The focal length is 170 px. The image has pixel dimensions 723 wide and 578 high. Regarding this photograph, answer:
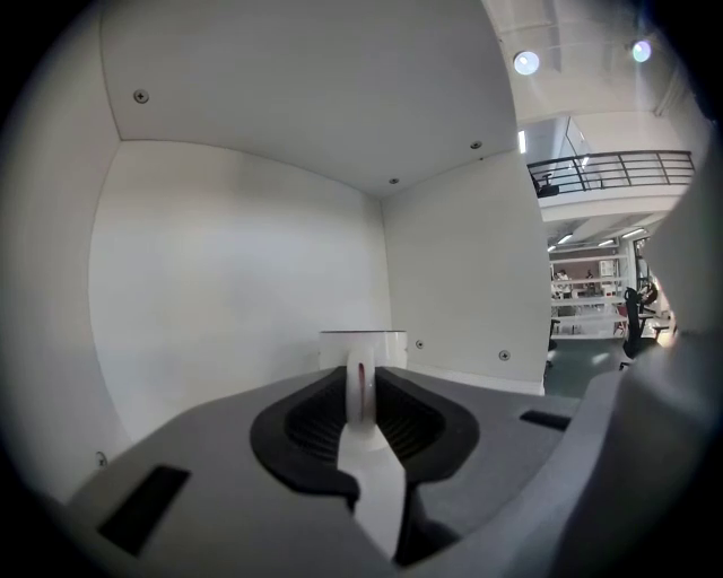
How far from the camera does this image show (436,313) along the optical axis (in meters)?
0.249

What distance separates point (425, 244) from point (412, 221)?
46mm

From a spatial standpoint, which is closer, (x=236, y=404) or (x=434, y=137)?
(x=236, y=404)

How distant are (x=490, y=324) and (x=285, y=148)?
0.335 metres

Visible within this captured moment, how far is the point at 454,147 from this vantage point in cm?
16.2

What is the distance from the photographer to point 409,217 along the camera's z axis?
0.272 meters

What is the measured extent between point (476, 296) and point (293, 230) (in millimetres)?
252

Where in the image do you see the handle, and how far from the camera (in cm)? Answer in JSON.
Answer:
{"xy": [359, 388], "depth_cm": 9.3}

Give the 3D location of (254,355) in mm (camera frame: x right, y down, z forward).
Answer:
(-110, 72, 154)

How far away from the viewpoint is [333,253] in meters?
0.230

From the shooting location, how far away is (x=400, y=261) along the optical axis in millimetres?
292

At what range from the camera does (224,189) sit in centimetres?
13.3

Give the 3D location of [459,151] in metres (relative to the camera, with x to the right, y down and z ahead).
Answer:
(0.128, -0.175, 0.168)

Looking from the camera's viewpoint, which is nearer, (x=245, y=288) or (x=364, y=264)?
(x=245, y=288)

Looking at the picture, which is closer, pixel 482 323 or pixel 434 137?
pixel 434 137

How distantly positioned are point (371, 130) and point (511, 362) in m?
0.327

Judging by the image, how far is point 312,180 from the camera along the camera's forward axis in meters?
0.206

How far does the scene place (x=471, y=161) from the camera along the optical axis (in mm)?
184
